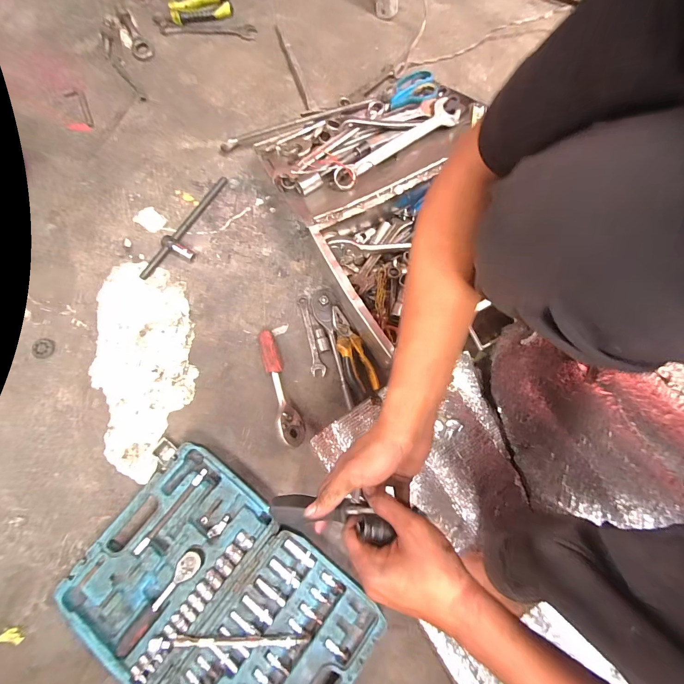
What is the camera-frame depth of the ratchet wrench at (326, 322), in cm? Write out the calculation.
Edge pixels: (321, 290), (348, 409)
Physical size across the line of sight ≈ 20.8 cm
Size in pixels = √((348 - 321)² + (409 - 290)²) = 122 px
Focal length ≈ 320 px
Depth = focal length · physical size / size in pixels = 320 · 20.8 / 122 = 54.6 cm
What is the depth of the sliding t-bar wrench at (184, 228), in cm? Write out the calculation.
Edge pixels: (228, 182), (139, 275)
Physical size across the line of sight ≈ 24.0 cm
Size in pixels = √((228 - 139)² + (275 - 182)²) = 129 px
Depth = focal length · physical size / size in pixels = 320 · 24.0 / 129 = 59.5 cm
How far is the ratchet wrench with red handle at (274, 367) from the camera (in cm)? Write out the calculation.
Edge pixels: (260, 332), (298, 447)
Physical size across the line of sight ≈ 20.0 cm
Size in pixels = √((298 - 260)² + (447 - 332)²) = 121 px
Depth = focal length · physical size / size in pixels = 320 · 20.0 / 121 = 52.9 cm
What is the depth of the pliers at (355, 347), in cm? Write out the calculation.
Edge pixels: (335, 305), (367, 395)
Physical size across the line of sight ≈ 15.9 cm
Size in pixels = √((367 - 335)² + (395 - 305)²) = 96 px
Depth = focal length · physical size / size in pixels = 320 · 15.9 / 96 = 53.0 cm
